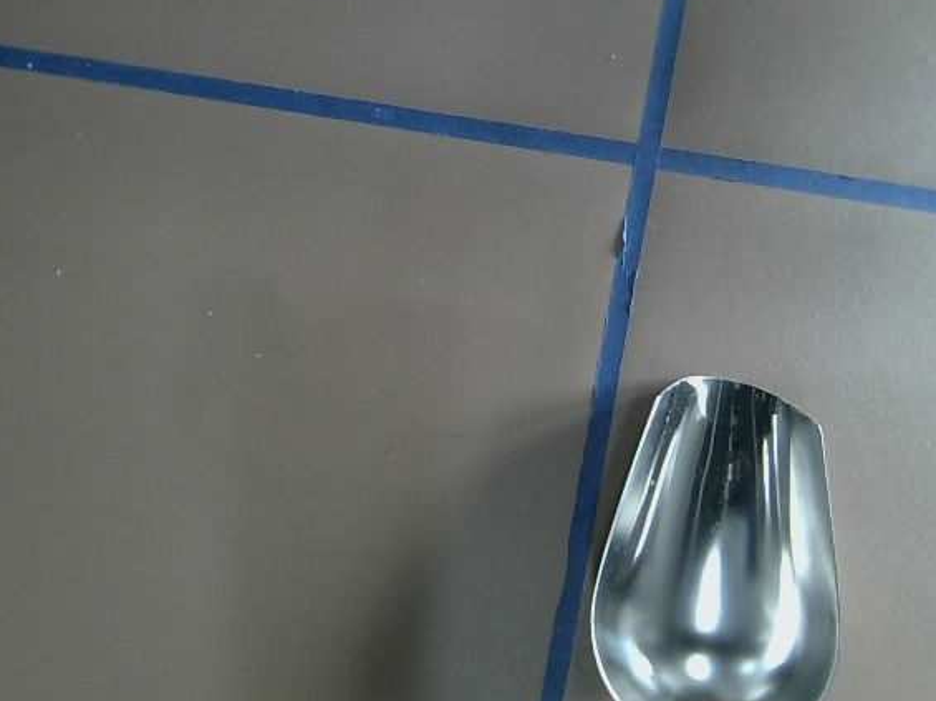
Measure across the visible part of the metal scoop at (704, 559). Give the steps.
Real span ≈ 9.7 cm
Edges: (602, 559), (834, 559)
Span in pixels = 834 − 602 = 232 px
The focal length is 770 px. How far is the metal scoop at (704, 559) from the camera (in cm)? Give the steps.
Depth = focal length × real span / span in pixels = 770 × 9.7 / 232 = 32.2 cm
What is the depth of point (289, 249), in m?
0.354
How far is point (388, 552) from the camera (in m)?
0.353
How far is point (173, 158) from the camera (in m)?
0.356
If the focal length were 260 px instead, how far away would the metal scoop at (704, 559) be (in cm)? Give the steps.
Depth = focal length × real span / span in pixels = 260 × 9.7 / 232 = 10.9 cm
